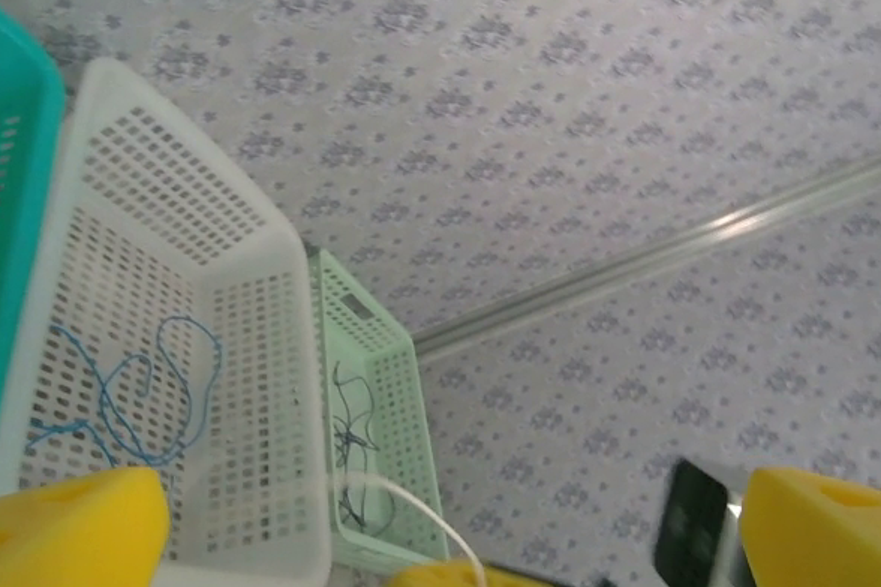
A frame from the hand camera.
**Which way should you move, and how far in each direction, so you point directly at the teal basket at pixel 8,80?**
26.5 cm to the left, 2.9 cm up

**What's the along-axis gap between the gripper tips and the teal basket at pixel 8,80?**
29.4 cm

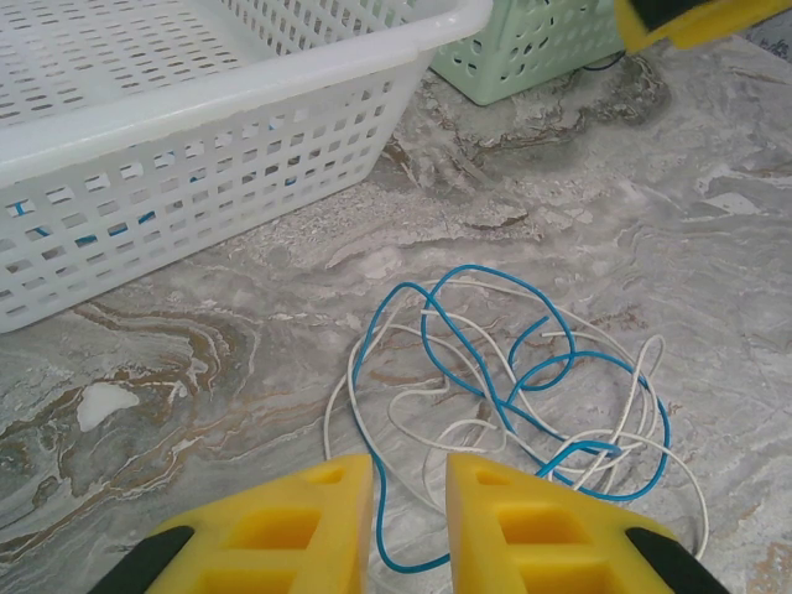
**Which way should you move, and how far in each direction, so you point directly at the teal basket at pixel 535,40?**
7.9 cm to the right, 8.7 cm up

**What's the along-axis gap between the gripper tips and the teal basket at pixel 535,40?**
27.3 cm

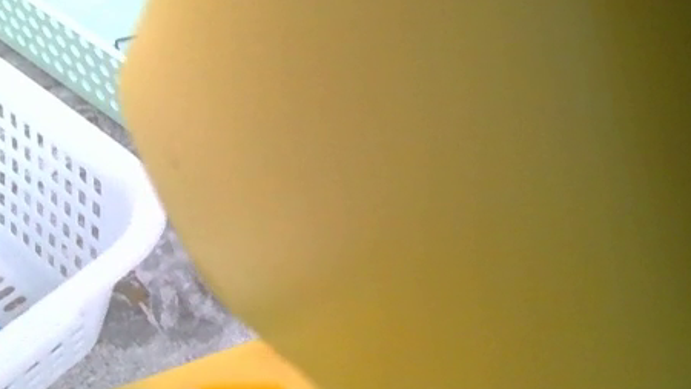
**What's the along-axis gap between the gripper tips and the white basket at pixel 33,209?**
18.7 cm

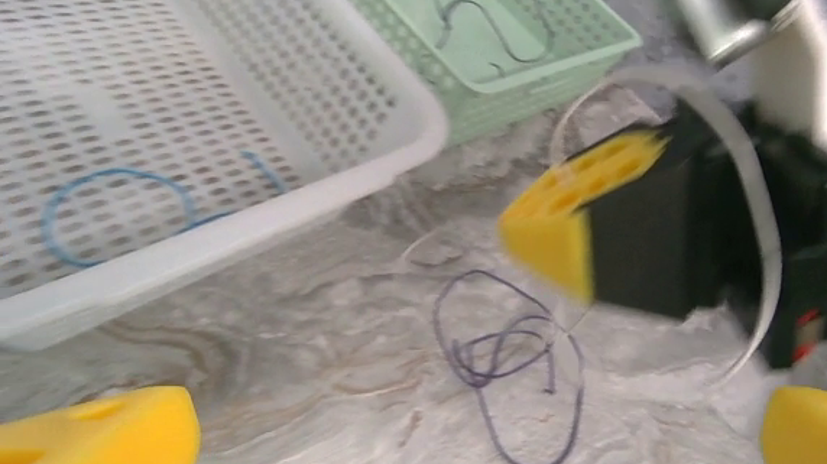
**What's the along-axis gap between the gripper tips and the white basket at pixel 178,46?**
35.7 cm

